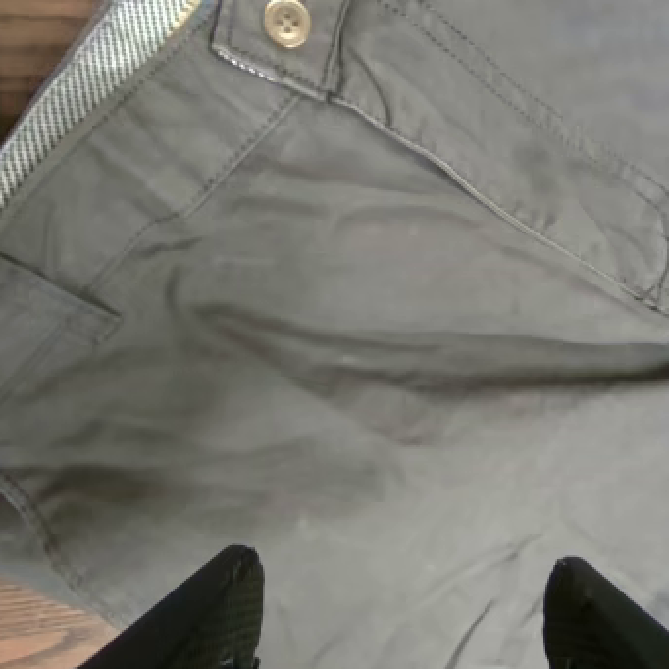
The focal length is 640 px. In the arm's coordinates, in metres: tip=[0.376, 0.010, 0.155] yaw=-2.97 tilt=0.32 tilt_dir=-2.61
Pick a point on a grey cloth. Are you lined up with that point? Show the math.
Grey cloth: at (342, 326)
Spot straight below the gripper: (278, 302)
Gap right in the picture: about 0.025 m
Gap up in the picture: about -0.012 m
Picture right, in the arm's axes = (cos(yaw), sin(yaw)) = (cos(-2.97), sin(-2.97)) = (-0.985, -0.171)
Picture up, in the arm's axes = (-sin(yaw), cos(yaw)) = (0.171, -0.985)
Move = gap right * picture right + gap up * picture up = 0.025 * (-0.985, -0.171) + (-0.012) * (0.171, -0.985) = (-0.027, 0.008) m
Goal = tip + move = (0.376, 0.010) + (-0.027, 0.008) = (0.349, 0.018) m
Distance to move = sqrt((-0.027)^2 + 0.008^2) = 0.028 m
Lined up (within 0.02 m)? 0.028 >= 0.02, so no
